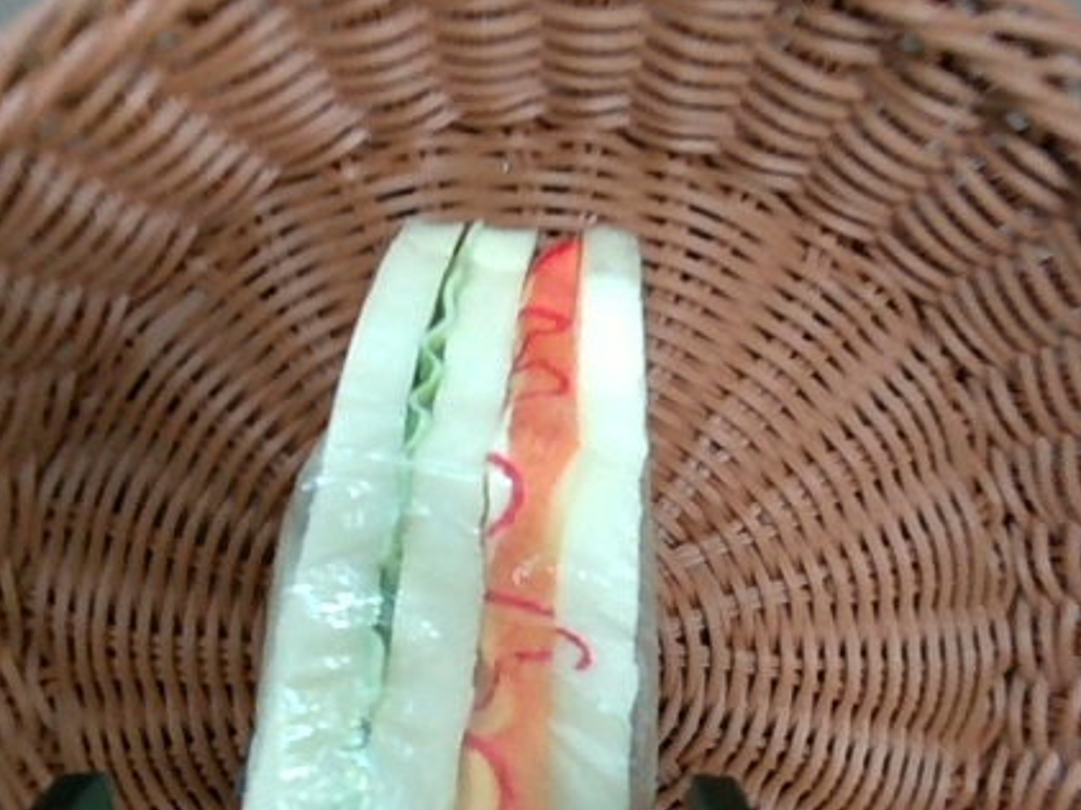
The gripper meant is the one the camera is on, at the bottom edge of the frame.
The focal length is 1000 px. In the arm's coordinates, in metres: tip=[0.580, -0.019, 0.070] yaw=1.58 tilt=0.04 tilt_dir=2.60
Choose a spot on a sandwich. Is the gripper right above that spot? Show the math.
Sandwich: pixel (462, 667)
Going straight down, the gripper lands at: (407, 792)
Offset right in the image ≈ 0.008 m
Offset up in the image ≈ 0.030 m
Image right, in the arm's axes = (cos(yaw), sin(yaw)) = (cos(1.58), sin(1.58)) = (-0.009, 1.000)
Image up, in the arm's axes = (-sin(yaw), cos(yaw)) = (-1.000, -0.009)
Move = offset right * image right + offset up * image up = 0.008 * (-0.009, 1.000) + 0.030 * (-1.000, -0.009) = (-0.030, 0.008) m
Goal = tip + move = (0.580, -0.019) + (-0.030, 0.008) = (0.550, -0.011) m
Distance to move = sqrt((-0.030)^2 + 0.008^2) = 0.031 m
Lined up (within 0.02 m)? 0.031 >= 0.02, so no
